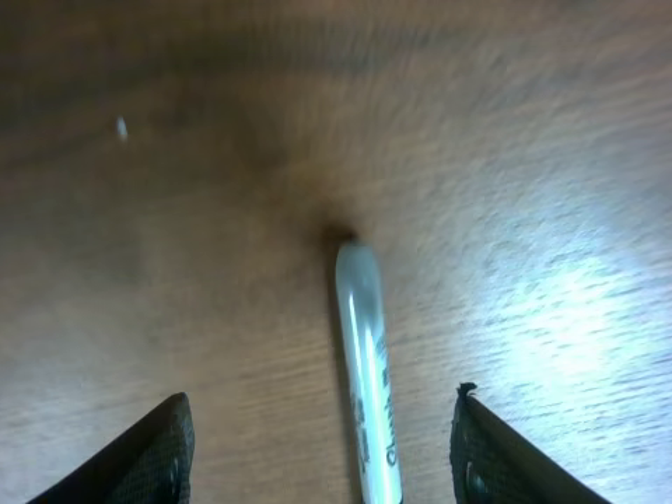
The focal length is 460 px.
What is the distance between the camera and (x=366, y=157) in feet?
0.363

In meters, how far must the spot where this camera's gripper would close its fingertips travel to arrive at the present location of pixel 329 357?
0.037

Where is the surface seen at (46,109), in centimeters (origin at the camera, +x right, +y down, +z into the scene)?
(-6.8, -3.4, 10.5)

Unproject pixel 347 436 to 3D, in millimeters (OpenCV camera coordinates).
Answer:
(4, 58, 143)

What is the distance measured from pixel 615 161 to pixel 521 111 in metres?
0.027

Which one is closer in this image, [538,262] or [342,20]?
[342,20]

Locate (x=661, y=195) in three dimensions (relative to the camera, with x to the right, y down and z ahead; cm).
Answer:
(8.2, -1.4, 11.6)

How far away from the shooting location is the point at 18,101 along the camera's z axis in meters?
0.104

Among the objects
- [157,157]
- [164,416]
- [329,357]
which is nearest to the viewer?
[164,416]

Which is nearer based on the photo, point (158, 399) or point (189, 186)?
point (189, 186)

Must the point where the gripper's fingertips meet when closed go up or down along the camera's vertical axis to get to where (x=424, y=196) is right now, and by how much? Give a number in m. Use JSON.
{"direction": "up", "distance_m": 0.048}

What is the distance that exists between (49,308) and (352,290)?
0.279 ft

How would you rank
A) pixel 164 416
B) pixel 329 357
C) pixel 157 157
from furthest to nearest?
pixel 329 357 → pixel 157 157 → pixel 164 416

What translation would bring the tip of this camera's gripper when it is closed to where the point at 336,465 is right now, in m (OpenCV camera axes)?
(0.003, 0.035, 0.053)

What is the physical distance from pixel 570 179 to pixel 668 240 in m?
0.033

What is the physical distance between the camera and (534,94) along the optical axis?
0.348 ft

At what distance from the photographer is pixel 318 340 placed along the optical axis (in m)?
0.130

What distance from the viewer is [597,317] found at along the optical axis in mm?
128

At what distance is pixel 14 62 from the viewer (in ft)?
0.331

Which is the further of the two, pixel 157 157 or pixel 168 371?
pixel 168 371

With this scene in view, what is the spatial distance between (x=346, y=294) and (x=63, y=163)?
0.254 feet

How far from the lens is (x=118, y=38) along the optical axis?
100 mm

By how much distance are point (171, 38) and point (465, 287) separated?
0.312 ft

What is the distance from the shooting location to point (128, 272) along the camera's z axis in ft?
0.396

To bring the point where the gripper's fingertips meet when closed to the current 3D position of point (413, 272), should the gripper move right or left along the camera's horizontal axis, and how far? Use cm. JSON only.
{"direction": "right", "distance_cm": 2.4}

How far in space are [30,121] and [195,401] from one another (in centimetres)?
8.8

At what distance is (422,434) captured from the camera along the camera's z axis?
5.64 inches
